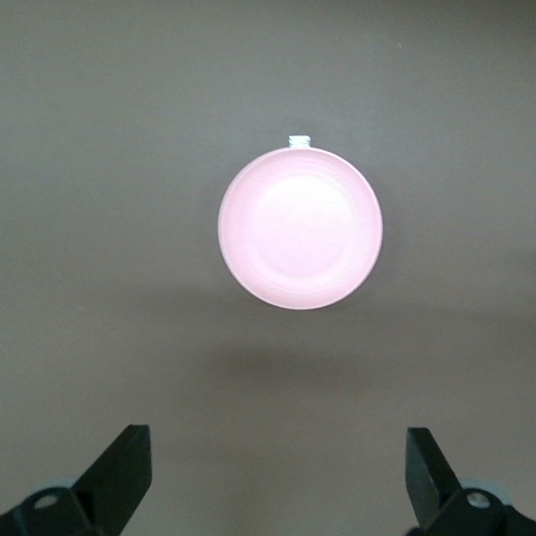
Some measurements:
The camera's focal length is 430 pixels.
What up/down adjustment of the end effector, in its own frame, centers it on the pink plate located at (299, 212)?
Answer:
up: 0.104 m
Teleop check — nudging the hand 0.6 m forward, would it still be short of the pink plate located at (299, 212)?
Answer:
no
